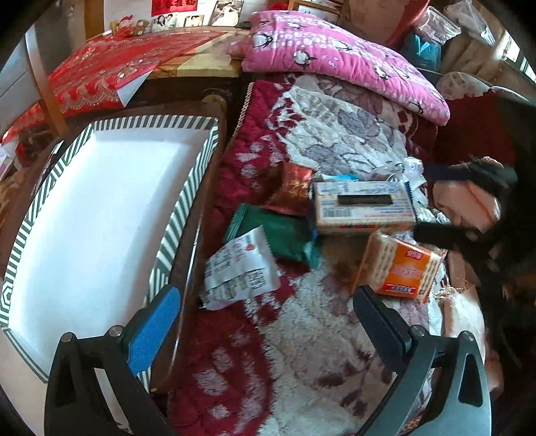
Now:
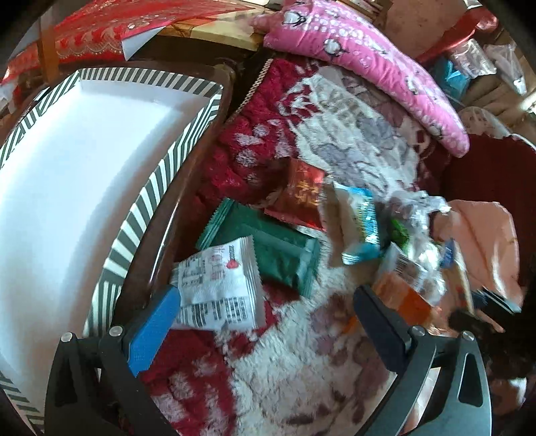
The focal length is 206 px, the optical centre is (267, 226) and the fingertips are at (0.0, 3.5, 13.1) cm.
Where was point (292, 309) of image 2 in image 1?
[305, 279]
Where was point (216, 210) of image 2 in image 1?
[235, 213]
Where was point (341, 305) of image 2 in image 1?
[346, 272]
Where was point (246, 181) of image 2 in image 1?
[251, 189]
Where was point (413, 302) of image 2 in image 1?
[407, 254]
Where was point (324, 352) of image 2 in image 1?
[339, 312]
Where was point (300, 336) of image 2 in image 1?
[315, 300]
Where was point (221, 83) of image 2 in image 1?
[216, 116]
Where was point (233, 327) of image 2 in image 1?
[257, 292]
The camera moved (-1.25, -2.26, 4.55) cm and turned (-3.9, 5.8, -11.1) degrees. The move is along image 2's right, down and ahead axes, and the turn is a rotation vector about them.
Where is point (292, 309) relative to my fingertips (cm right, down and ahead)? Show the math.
Match in image 1: (305, 279)
Lens distortion: small
Without the rotation = (305, 279) rotated by (3.9, -5.8, 11.1) degrees = (274, 268)
Shift in y = 268 - 309 = -41 px
Pixels from centre = 268 - 226 = 42 px
Depth = (focal length * move down - pixels from centre * move ahead) / shift = (206 * (-2.26) - 42 * 4.55) / (-41) = (-465.56 - 191.1) / (-41) = -656.66 / (-41) = 16.0 cm
Right of the camera ~ 2.1 cm
Down from the camera ~ 6.9 cm
From the fingertips = (right, down, depth) - fingertips = (2.1, 6.9, 16.0) - (0.0, 3.5, 13.1) = (2.1, 3.4, 2.9) cm
Would the fingertips close on that exact spot? no
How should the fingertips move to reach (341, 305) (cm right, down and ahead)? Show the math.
Match in image 1: (346, 272)
Lens distortion: too large to triangulate
Estimated depth ~ 16.3 cm
Right of the camera ~ 6.6 cm
Down from the camera ~ 7.0 cm
From the fingertips = (right, down, depth) - fingertips = (6.6, 7.0, 16.3) - (0.0, 3.5, 13.1) = (6.6, 3.5, 3.2) cm
Would the fingertips close on that exact spot? no
